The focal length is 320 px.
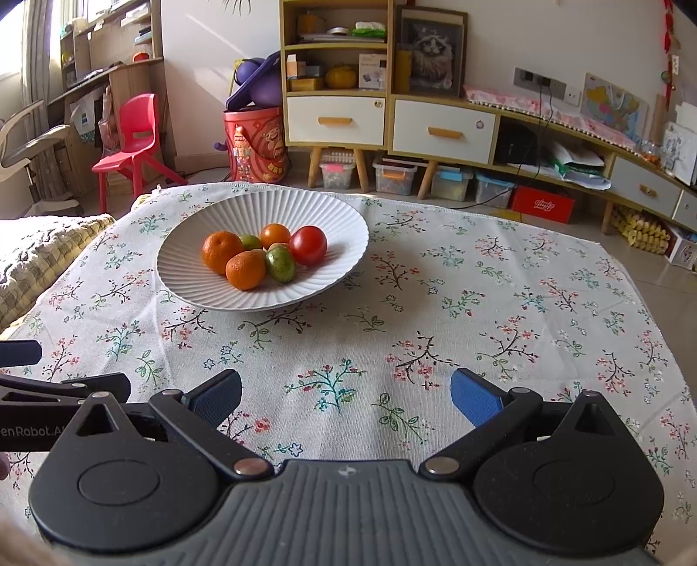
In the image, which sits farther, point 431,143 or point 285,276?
point 431,143

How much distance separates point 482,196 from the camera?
3.832 ft

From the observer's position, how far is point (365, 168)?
1.19 meters

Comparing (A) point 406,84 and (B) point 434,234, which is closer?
(B) point 434,234

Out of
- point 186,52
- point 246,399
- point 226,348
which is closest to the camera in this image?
point 246,399

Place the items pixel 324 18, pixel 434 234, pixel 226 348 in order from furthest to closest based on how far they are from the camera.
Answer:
pixel 324 18 > pixel 434 234 > pixel 226 348

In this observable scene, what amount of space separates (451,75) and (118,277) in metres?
1.32

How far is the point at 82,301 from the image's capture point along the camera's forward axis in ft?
0.89

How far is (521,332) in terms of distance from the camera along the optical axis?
265mm

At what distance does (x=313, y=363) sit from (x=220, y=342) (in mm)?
80

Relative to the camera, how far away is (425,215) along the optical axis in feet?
1.40

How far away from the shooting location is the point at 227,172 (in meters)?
1.40

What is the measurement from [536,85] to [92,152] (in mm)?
2316

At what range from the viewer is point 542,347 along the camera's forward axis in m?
0.25

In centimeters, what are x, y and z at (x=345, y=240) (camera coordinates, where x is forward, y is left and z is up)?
(31.1, 0.1, 5.4)

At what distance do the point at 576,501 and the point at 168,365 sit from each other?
0.26 m

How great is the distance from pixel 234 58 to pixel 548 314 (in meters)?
1.57

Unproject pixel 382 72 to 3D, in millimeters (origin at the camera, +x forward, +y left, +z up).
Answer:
(989, -135, 827)

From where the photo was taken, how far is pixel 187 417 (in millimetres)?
71

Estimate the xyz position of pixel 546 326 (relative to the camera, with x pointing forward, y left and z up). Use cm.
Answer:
(27.0, -19.4, -2.9)

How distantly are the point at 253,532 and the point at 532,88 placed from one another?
152.2 centimetres

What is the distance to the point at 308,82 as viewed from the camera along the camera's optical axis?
979mm

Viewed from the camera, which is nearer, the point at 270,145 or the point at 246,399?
the point at 246,399
